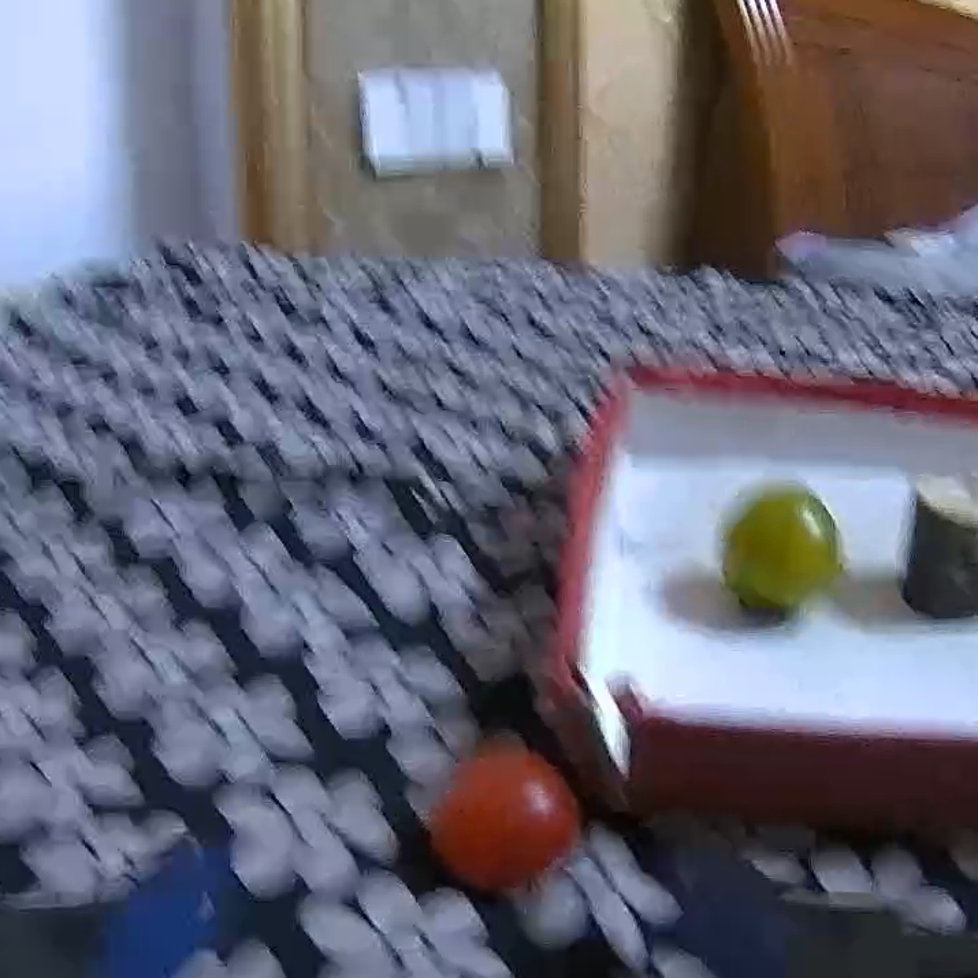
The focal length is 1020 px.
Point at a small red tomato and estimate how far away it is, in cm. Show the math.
Pixel: (505, 821)
Endpoints: (443, 865), (557, 774)
Size in the image = √((557 − 443)² + (865 − 774)²) = 146 px
Real size ≈ 2.7 cm
Depth = focal length × real size ÷ size in the image = 1020 × 2.7 ÷ 146 = 18.9 cm
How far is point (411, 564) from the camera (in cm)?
30.3
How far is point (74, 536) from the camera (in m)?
0.324
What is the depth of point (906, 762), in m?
0.183
